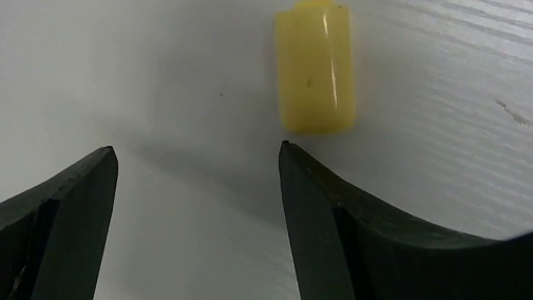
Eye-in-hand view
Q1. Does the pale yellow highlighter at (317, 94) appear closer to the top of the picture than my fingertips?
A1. yes

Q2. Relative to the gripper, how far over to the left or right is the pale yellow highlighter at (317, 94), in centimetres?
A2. 3.8 right

